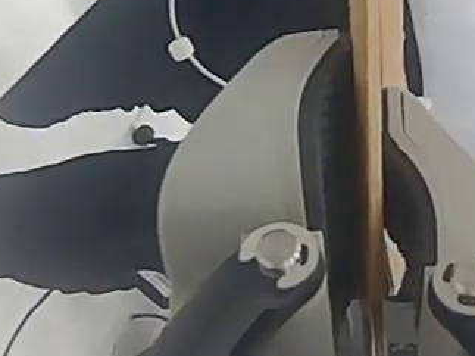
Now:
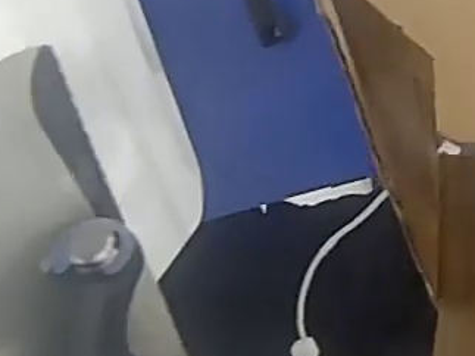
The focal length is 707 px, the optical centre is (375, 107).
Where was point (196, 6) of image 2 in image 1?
out of view
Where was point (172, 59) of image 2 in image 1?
out of view
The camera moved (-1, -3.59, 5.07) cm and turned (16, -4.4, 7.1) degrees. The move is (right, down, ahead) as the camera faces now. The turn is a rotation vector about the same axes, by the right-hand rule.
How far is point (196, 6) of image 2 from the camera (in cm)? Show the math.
In image 1: out of view, so can't triangulate
Depth ≈ 56.5 cm
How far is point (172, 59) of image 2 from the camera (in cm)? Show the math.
In image 1: out of view, so can't triangulate
Depth ≈ 57.5 cm
